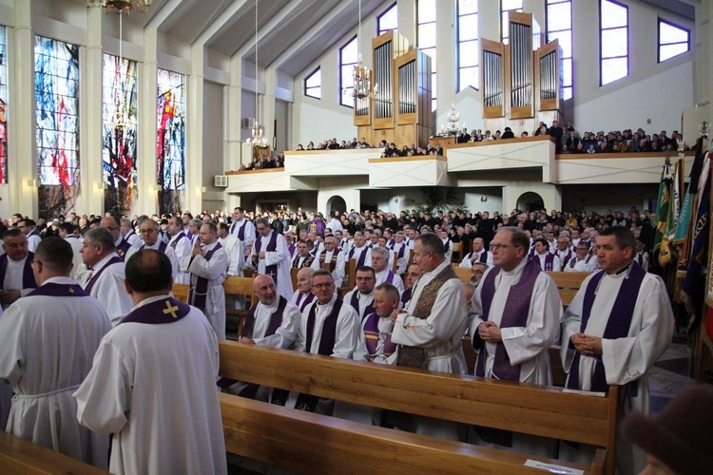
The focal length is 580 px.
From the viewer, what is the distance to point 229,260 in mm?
9516

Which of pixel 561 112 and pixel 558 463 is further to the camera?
pixel 561 112

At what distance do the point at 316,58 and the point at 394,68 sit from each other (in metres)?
5.78

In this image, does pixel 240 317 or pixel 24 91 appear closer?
pixel 240 317

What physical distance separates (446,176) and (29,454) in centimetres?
1847

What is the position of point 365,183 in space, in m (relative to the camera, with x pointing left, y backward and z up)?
(-0.35, -22.80, 2.11)

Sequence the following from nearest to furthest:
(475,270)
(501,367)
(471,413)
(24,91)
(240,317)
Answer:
1. (471,413)
2. (501,367)
3. (475,270)
4. (240,317)
5. (24,91)

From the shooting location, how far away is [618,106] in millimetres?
21562

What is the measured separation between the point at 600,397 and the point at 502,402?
46 centimetres

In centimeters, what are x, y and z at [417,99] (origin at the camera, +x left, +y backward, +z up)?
(-241, -2286, 544)

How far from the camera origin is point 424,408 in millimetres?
3117

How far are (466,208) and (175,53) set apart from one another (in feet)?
41.9

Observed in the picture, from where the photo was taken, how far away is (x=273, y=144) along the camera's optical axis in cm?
2684

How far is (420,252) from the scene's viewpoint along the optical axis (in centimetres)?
361

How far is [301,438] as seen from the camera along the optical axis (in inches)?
116

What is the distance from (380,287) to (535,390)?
1.87 meters

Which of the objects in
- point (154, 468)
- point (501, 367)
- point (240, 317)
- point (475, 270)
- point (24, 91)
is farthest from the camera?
point (24, 91)

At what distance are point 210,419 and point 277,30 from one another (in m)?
23.9

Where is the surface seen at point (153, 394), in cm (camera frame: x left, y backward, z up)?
(77, -221, -60)

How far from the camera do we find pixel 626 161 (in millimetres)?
17219

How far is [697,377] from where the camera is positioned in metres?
5.46

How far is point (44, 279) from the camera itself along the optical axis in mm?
2891

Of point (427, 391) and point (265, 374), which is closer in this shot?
point (427, 391)
